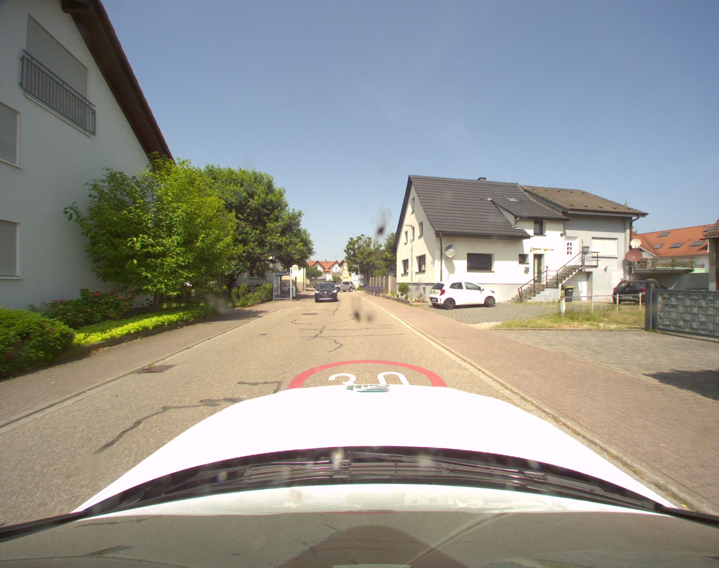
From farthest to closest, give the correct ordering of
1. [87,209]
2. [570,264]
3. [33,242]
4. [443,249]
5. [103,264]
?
[570,264]
[443,249]
[103,264]
[87,209]
[33,242]

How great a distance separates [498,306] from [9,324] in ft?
53.9

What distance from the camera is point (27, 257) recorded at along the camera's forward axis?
691cm

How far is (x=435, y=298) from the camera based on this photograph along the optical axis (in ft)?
47.8

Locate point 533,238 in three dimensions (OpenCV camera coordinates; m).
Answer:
(11.42, -2.90, 18.20)

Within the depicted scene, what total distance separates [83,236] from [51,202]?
4.19 ft

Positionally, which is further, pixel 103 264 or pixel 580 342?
pixel 103 264

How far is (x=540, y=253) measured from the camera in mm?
18538

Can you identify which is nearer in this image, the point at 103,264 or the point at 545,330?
the point at 545,330

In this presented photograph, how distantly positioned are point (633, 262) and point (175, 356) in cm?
2690

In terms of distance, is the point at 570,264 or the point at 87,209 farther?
the point at 570,264

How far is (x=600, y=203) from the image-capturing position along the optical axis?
19732 millimetres

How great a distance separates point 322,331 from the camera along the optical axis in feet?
27.9

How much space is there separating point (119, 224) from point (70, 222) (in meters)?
1.80

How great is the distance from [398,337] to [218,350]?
177 inches

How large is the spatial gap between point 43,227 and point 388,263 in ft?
157

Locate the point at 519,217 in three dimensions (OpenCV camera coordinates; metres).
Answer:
(10.20, -4.22, 17.75)

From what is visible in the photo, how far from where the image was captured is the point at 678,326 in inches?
301

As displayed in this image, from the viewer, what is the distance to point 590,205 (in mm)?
19031

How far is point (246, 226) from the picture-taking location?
22.2 meters

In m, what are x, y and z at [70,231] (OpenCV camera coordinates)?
(-8.87, -1.52, 8.11)

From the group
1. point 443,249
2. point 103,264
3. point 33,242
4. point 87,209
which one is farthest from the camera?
point 443,249

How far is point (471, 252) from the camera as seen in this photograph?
17.8 m
